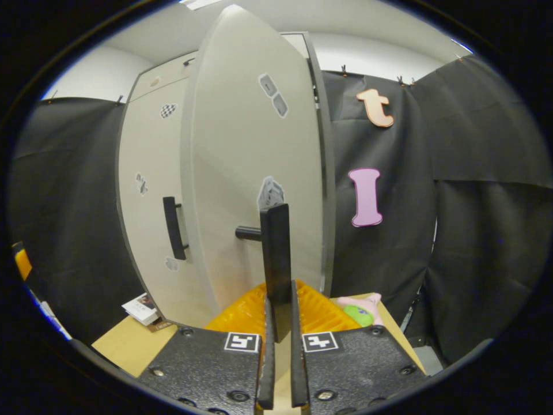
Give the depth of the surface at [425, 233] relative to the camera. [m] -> 0.733
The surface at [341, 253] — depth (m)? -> 0.823
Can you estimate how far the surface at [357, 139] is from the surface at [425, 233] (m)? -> 0.660
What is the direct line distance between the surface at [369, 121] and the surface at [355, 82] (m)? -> 0.332
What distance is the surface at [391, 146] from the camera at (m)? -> 0.763
